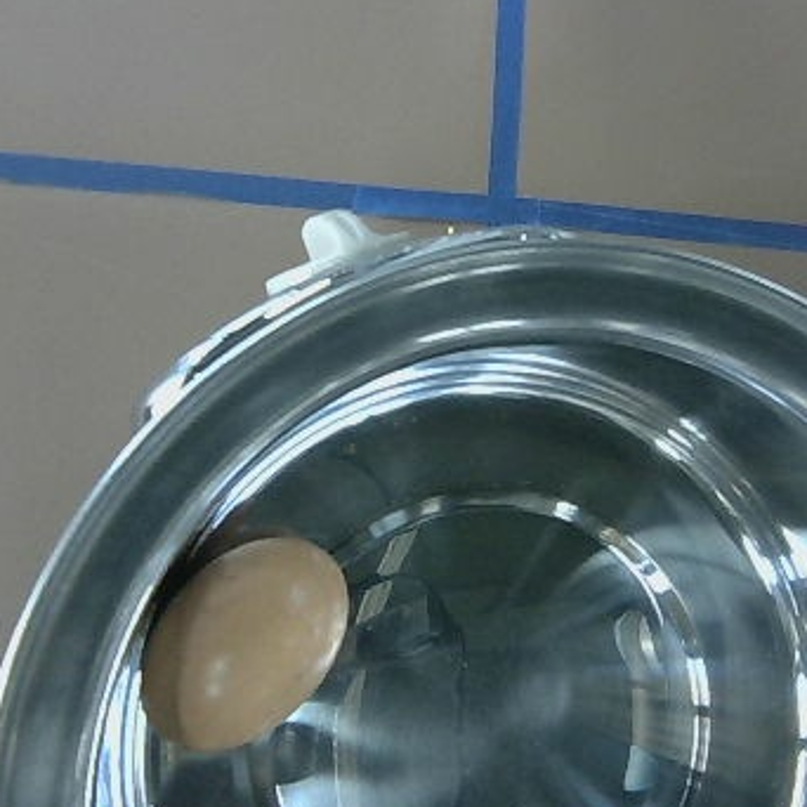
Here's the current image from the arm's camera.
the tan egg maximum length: 2.3 inches
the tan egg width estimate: 1.7 inches
